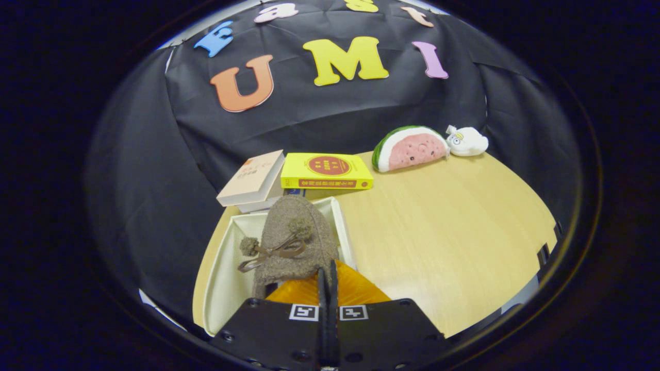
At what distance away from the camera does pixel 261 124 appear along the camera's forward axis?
2.234 feet

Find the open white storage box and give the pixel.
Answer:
(219, 273)

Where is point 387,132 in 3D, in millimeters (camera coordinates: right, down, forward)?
(267, -323, 772)

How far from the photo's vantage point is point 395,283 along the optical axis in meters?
0.235

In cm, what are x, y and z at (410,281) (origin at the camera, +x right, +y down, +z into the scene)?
(13.6, 19.3, 22.8)

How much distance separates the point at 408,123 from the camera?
74.6cm

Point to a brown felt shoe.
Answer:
(294, 242)

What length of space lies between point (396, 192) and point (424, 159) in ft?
0.655

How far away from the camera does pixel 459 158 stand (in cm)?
55.5

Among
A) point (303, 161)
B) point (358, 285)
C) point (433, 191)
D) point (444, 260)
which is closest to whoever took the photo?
point (358, 285)

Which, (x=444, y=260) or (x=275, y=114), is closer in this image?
(x=444, y=260)

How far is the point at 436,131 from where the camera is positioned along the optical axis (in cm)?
78.0

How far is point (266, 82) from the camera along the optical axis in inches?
22.00

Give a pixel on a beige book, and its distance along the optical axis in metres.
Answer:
(252,178), 0.482 metres

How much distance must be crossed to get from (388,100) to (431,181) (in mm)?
505

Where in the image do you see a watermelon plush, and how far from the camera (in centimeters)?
[410,148], 49.8 centimeters

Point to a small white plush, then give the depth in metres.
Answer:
(466, 141), 0.480 metres

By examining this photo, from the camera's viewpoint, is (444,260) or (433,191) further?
(433,191)

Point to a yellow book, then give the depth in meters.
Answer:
[326,171], 0.483 meters

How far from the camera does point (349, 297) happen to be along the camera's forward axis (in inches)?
3.14

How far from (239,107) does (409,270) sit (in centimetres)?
93.4

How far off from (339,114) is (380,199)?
508mm

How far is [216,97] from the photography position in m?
0.539
